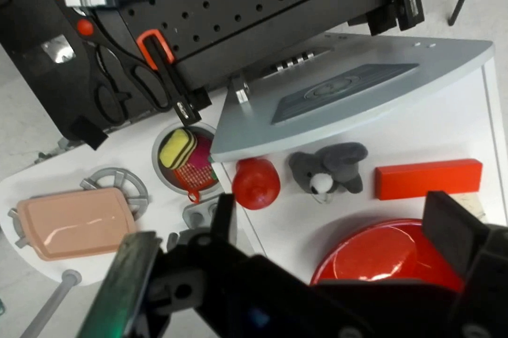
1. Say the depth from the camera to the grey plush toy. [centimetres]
27.9 cm
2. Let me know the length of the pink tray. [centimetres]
23.2 cm
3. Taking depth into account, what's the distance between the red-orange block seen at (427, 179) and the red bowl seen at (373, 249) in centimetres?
9.0 cm
